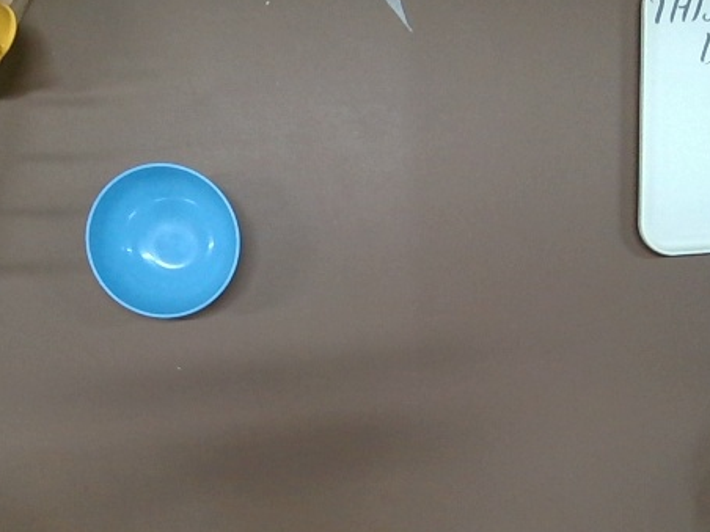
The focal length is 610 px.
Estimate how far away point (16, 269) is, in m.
0.582
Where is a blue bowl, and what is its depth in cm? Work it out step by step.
Position in the image: (161, 242)
Edges: (88, 216), (238, 266)
Size in pixels = sqrt((238 - 88)^2 + (266 - 216)^2) = 158 px
Physical size ≈ 13.9 cm
Depth = focal length * physical size / size in pixels = 610 * 13.9 / 158 = 53.7 cm
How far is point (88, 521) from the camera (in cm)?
62.2
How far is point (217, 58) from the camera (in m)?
0.559
